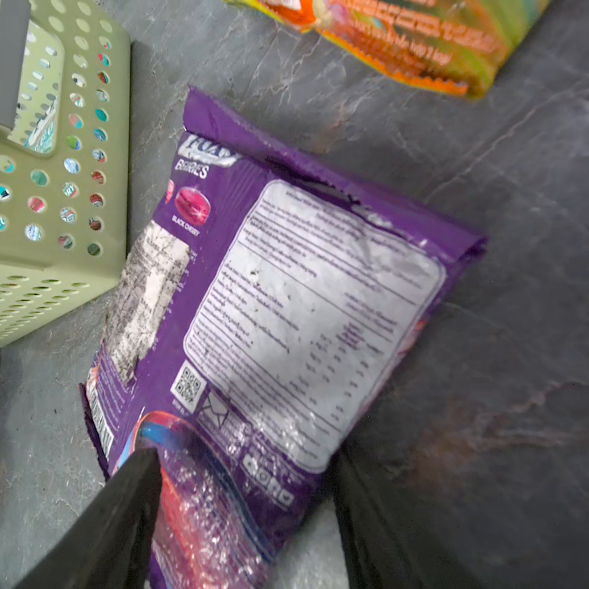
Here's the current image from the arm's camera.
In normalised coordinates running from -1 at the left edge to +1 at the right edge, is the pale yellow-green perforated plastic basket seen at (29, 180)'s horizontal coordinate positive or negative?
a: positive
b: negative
b
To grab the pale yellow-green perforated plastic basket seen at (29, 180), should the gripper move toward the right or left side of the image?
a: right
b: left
b
